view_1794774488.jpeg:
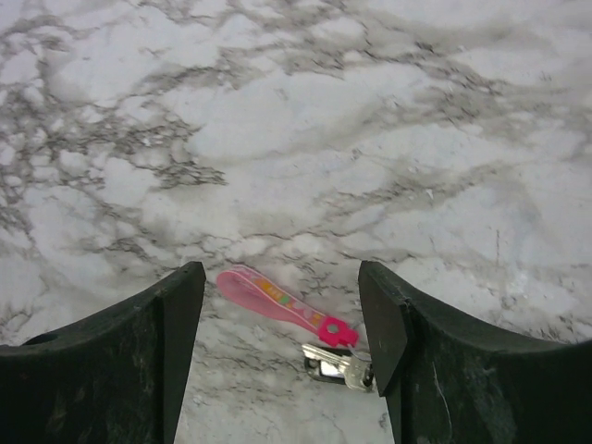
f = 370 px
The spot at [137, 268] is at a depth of 0.298 metres.
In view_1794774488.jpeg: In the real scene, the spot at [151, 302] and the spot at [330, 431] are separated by 0.186 metres, point to point.
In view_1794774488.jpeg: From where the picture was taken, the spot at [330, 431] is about 0.234 metres away.
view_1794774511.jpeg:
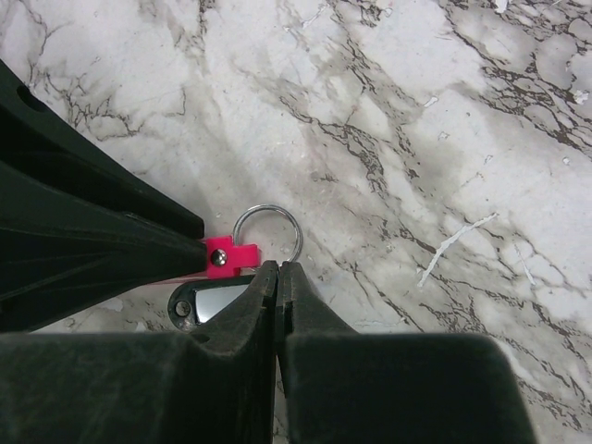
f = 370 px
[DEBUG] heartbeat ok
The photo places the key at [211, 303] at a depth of 0.156 metres.
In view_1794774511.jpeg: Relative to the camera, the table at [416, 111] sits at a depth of 0.161 metres.
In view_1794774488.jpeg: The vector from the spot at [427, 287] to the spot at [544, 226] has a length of 0.079 metres.
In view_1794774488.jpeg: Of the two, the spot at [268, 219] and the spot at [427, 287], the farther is the spot at [268, 219].
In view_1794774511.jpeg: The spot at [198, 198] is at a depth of 0.173 metres.
